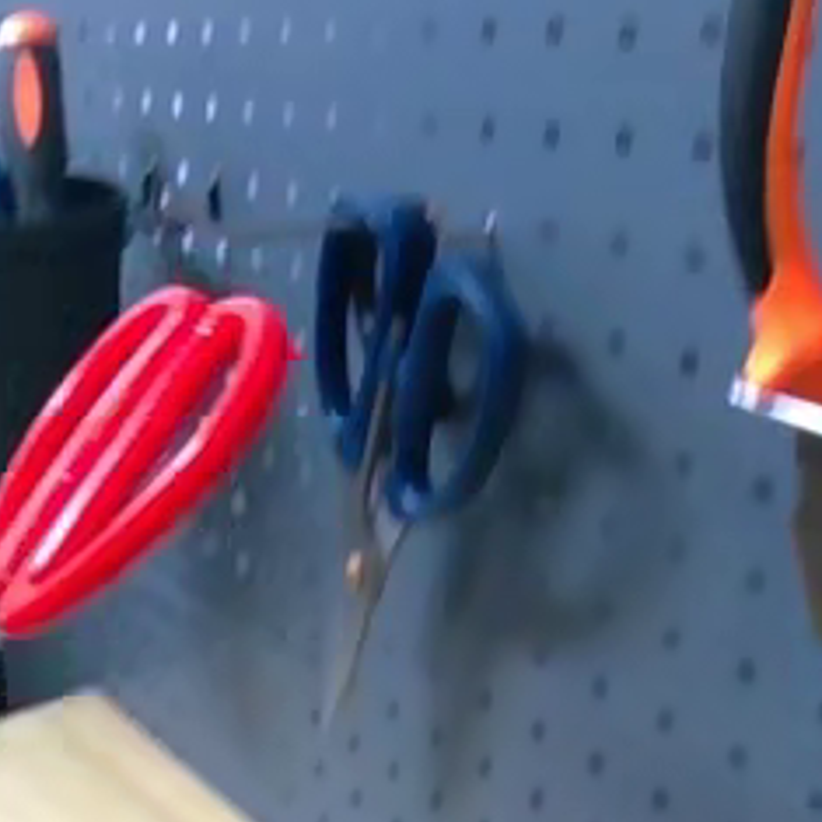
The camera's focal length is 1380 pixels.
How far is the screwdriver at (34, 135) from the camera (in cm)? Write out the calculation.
Real size: about 7.2 cm
Edge pixels: (23, 11), (42, 217)
Size in pixels = sqrt((42 - 23)^2 + (217 - 11)^2) = 207 px
Depth = focal length * real size / size in pixels = 1380 * 7.2 / 207 = 48.0 cm
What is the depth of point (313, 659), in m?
0.508
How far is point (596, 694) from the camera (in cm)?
37.7
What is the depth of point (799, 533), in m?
0.279
